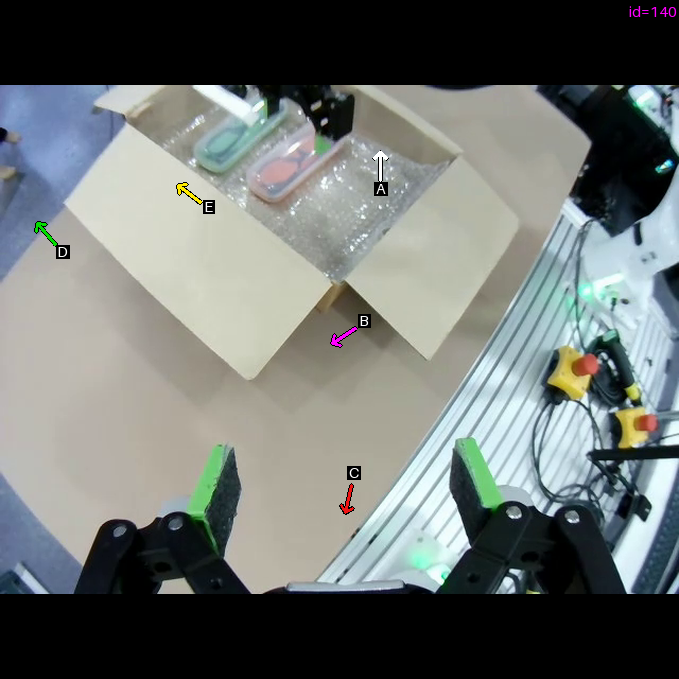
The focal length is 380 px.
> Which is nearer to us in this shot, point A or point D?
point A
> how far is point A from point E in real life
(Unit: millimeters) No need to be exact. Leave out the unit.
295
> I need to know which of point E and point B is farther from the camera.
point B
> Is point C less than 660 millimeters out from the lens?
yes
